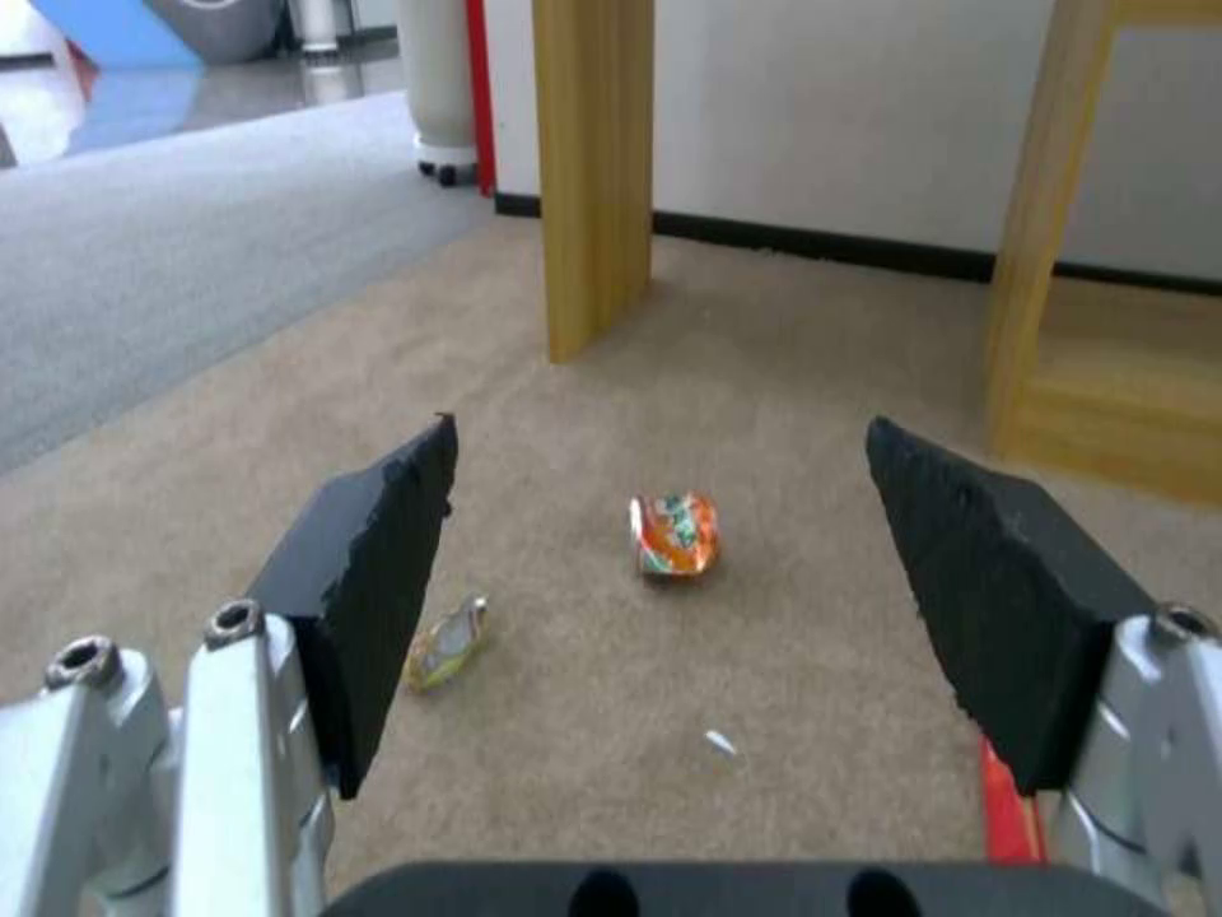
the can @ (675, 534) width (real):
9.3 cm
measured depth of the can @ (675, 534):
68.1 cm
